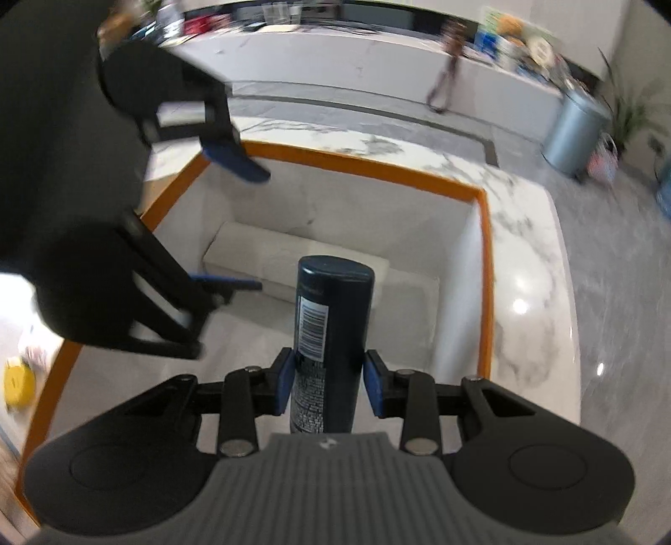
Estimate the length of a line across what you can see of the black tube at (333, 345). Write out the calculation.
Real size ≈ 2.7 cm
Edge pixels: (294, 342), (364, 348)
Apparent size = √((364 - 294)² + (348 - 342)²) = 70 px
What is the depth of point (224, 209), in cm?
29.2
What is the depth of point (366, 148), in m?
0.425
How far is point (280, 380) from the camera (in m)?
0.098
